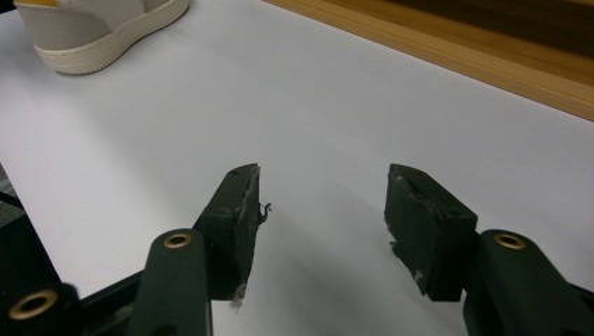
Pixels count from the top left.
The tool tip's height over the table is 1.8 inches.
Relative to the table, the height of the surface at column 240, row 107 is 0.0 inches.
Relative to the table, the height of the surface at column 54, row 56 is 0.7 inches.
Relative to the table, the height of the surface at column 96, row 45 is 0.8 inches.
